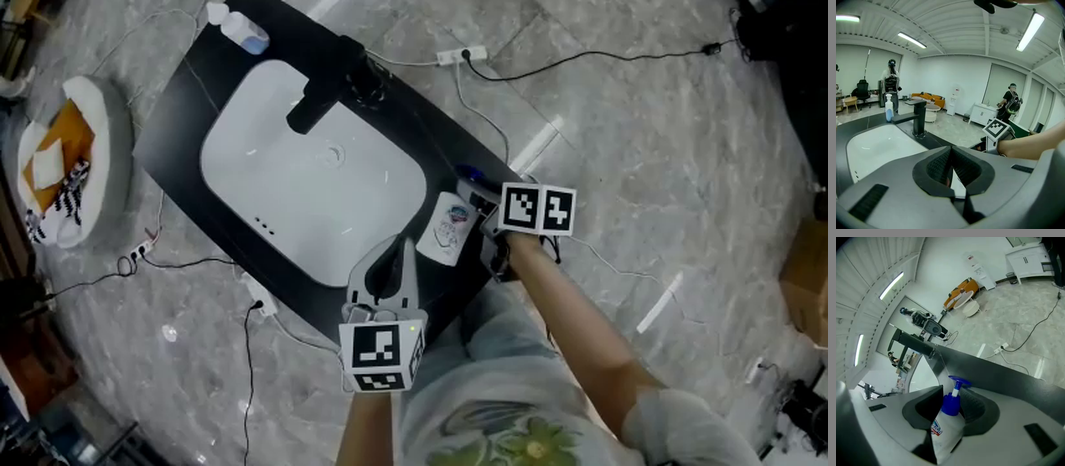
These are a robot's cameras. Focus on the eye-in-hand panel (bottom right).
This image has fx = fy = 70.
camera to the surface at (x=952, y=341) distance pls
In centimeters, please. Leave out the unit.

183.6

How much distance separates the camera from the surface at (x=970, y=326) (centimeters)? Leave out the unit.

155.3

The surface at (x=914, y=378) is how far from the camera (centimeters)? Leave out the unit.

49.2

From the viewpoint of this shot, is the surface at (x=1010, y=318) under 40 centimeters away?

nope

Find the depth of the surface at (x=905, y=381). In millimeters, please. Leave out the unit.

3407

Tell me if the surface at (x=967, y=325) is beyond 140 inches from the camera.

nope

